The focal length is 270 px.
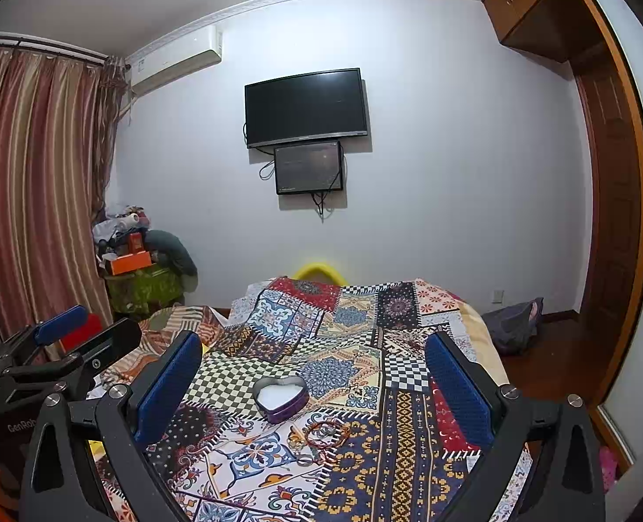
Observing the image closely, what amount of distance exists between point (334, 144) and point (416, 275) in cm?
92.5

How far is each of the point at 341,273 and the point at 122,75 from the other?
2.530 m

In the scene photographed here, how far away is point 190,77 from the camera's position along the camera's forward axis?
150.3 centimetres

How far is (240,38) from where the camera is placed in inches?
54.20

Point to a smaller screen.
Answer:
[309,168]

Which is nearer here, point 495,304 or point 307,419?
point 307,419

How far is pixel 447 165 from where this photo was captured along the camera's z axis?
4.639 feet

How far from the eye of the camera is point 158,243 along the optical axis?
1.545 m

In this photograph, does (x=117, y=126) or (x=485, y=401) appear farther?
(x=117, y=126)

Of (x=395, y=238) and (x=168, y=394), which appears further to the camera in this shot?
(x=395, y=238)

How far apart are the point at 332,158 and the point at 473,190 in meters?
0.882

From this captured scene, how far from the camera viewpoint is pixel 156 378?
2.85 inches

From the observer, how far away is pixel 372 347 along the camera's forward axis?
610mm

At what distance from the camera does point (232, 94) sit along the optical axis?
4.925ft

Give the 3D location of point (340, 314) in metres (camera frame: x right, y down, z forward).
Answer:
(0.064, 0.180, 0.896)

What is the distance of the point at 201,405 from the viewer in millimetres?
435

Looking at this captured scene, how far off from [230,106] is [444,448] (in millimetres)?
1955

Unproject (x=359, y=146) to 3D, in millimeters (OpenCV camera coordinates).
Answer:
(227, -669, 1477)
